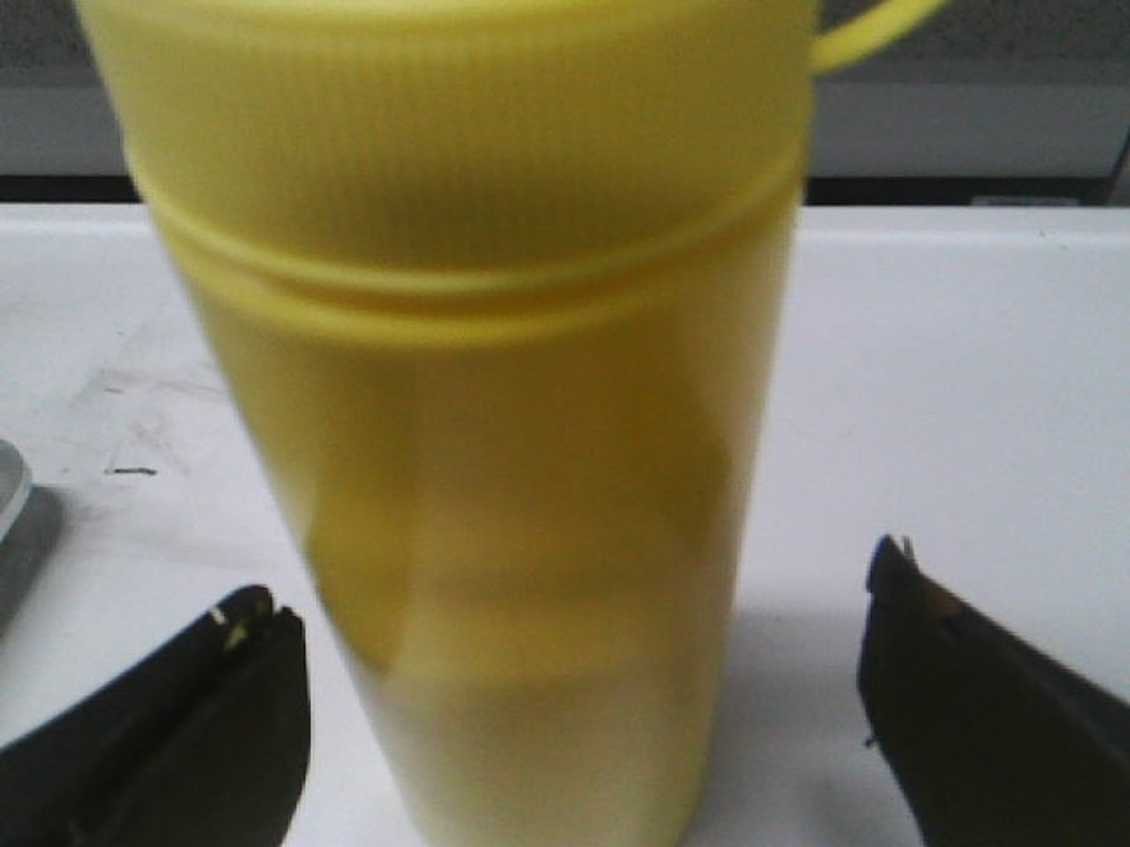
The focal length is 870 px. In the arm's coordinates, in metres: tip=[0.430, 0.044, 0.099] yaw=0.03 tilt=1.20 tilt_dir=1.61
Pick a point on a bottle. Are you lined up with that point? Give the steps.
Bottle: pixel (511, 443)
Going straight down, the gripper lands at: (591, 756)
Gap right in the picture ≈ -0.005 m
Gap up in the picture ≈ -0.009 m (measured parallel to the ground, though from here the point appears above the landing spot)
Picture right, in the arm's axes = (cos(yaw), sin(yaw)) = (cos(0.03), sin(0.03)) = (1.000, 0.030)
Picture up, in the arm's axes = (-sin(yaw), cos(yaw)) = (-0.030, 1.000)
Move = gap right · picture right + gap up · picture up = -0.005 · (1.000, 0.030) + (-0.009) · (-0.030, 1.000) = (-0.005, -0.009) m
Target = tip + move = (0.430, 0.044) + (-0.005, -0.009) = (0.425, 0.035) m
Length of the move = √((-0.005)² + (-0.009)²) = 0.010 m
Lined up (within 0.02 m)? 0.010 < 0.02, so yes
